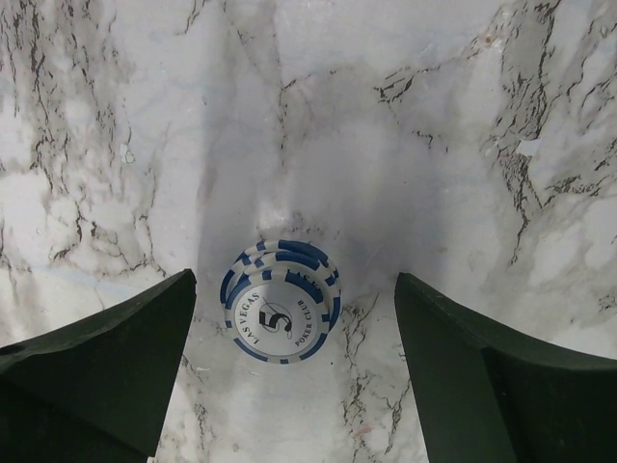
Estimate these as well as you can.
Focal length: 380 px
<question>I want to know how far the point at 152,119 is from the camera. [cm] Roughly is fine.</question>
<answer>About 14 cm.</answer>
<question>For my depth test, please say which of the point at 231,380 and the point at 476,263 is the farther object.</question>
<answer>The farther one is the point at 231,380.</answer>
<question>Determine the distance from the point at 315,149 to the point at 476,263. [cm] Roughly is fine.</question>
<answer>That's roughly 8 cm.</answer>
<question>Does the camera see the point at 315,149 from a shorter distance than the point at 291,389? Reply YES or NO.</question>
<answer>YES</answer>
<question>i need the depth for the point at 451,361
[cm] Roughly is fine.</question>
<answer>Estimated at 9 cm.</answer>
